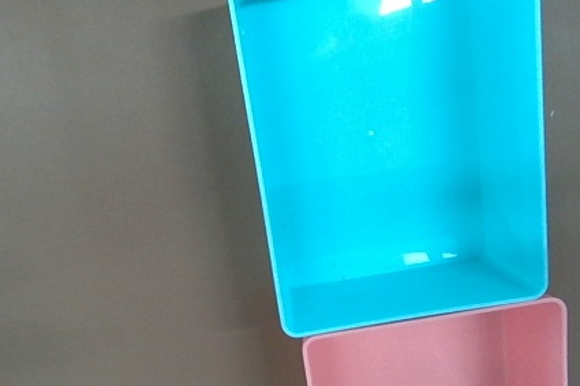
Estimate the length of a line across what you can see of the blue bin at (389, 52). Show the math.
Real size ≈ 25.3 cm
Edges: (255, 147), (542, 101)
Apparent size = √((542 − 255)² + (147 − 101)²) = 291 px
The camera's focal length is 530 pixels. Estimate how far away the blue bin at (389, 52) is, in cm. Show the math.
Depth = focal length × real size / apparent size = 530 × 25.3 / 291 = 46.1 cm
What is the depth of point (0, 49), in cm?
51.9
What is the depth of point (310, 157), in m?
0.538
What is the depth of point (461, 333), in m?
0.582
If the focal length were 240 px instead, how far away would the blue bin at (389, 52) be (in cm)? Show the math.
Depth = focal length × real size / apparent size = 240 × 25.3 / 291 = 20.9 cm
